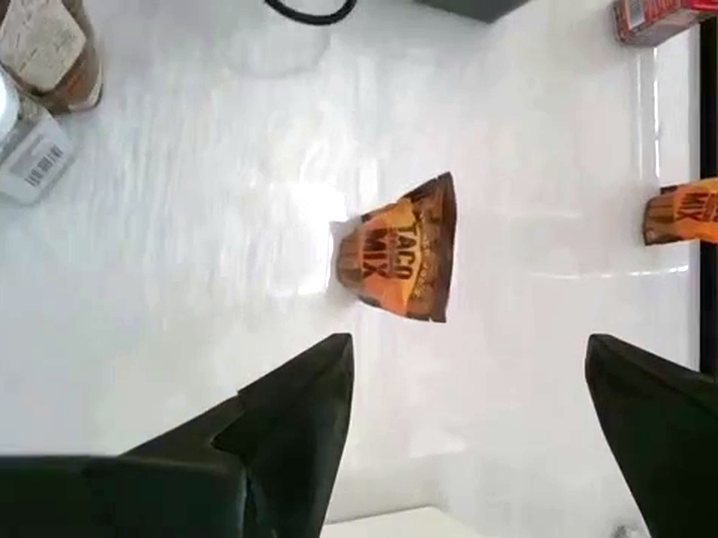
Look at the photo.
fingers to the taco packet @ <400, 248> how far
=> 188 millimetres
